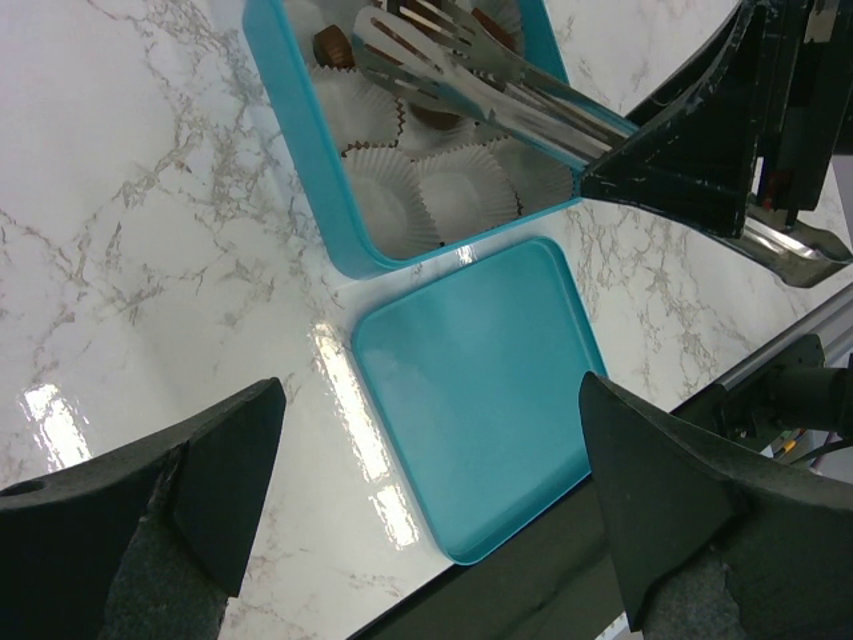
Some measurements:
1. If the marble were slid sideways to the nearer side edge of the photo, which edge would it reach, left or right?
[A] left
[B] right
[A]
2. Bucketing x into two bins where bin 0 is the right half, which does the marble fall in, column 0 or column 1?
[A] column 1
[B] column 0
[A]
